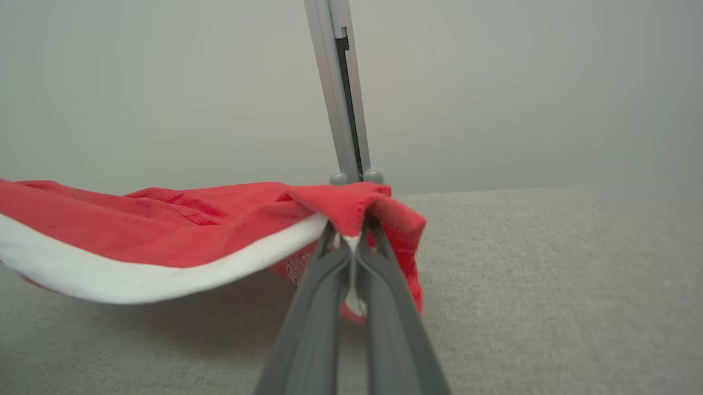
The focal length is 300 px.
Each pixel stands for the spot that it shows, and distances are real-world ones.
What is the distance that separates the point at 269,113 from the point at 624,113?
0.604 meters

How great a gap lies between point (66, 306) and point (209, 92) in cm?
43.0

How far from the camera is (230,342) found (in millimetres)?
187

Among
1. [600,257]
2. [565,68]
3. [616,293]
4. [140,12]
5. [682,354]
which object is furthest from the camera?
[140,12]

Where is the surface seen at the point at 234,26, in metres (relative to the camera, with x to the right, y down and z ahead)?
(-0.192, -0.281, 0.488)

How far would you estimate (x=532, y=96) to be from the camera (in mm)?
477

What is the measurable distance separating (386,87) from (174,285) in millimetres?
467

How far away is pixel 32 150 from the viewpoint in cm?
71.5

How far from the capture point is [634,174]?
1.681 ft

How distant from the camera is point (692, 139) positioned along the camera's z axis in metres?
0.462

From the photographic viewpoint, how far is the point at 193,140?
24.55 inches

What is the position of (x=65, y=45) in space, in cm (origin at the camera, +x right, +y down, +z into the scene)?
(-54.4, -28.8, 55.1)

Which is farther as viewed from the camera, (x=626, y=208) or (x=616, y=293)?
(x=626, y=208)

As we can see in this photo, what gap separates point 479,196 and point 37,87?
0.883 metres

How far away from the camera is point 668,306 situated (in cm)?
16.4

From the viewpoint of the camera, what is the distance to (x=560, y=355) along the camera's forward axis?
153 mm

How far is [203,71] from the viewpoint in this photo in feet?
1.768

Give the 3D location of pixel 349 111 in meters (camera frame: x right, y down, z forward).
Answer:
(-0.004, -0.160, 0.556)

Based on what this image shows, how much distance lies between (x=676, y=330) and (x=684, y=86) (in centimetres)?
49.4

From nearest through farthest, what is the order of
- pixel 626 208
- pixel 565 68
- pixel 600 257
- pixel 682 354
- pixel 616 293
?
1. pixel 682 354
2. pixel 616 293
3. pixel 600 257
4. pixel 626 208
5. pixel 565 68

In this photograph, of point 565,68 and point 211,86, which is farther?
point 211,86

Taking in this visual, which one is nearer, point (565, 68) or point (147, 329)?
point (147, 329)

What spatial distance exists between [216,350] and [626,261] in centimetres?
27.7
